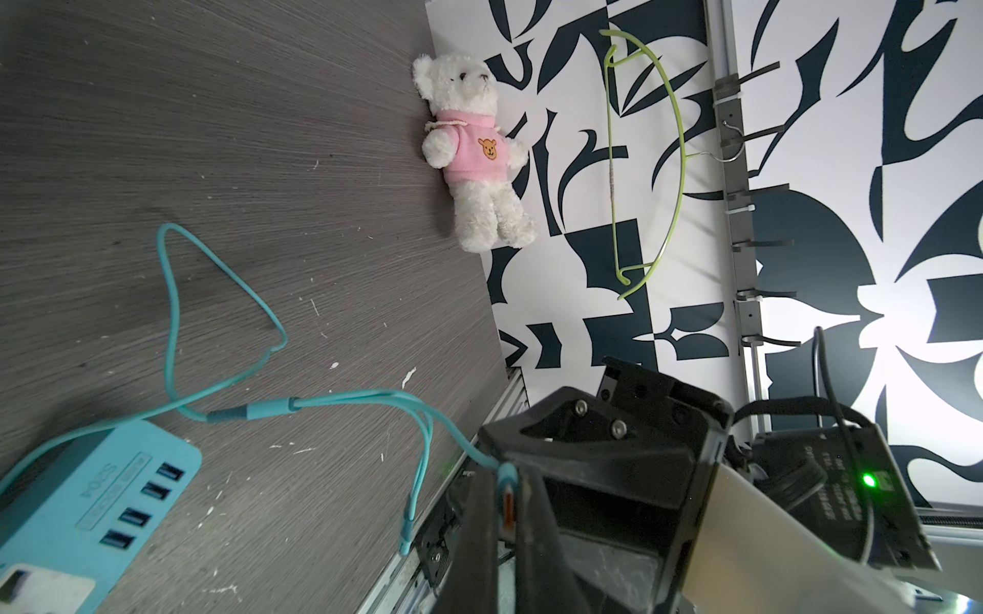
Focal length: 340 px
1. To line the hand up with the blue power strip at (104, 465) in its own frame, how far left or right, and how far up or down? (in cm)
Left 20.1 cm, then down 6.3 cm.
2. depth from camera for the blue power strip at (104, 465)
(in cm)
Approx. 17.4 cm.
